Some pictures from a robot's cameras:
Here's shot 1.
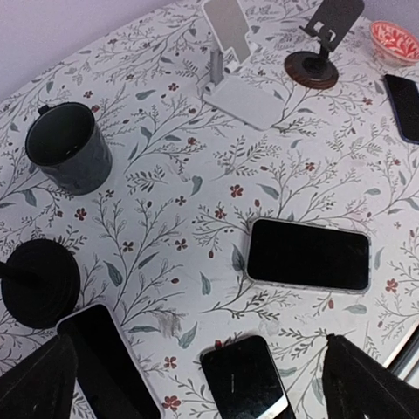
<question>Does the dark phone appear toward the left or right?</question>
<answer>Left.</answer>
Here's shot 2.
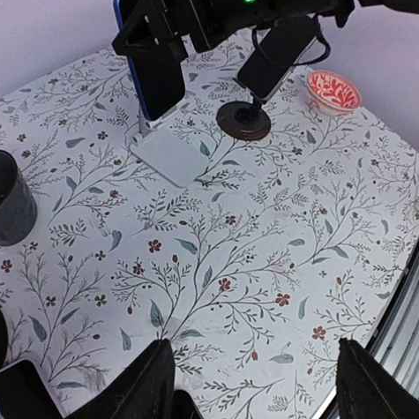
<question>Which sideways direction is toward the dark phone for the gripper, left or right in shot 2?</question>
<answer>Right.</answer>
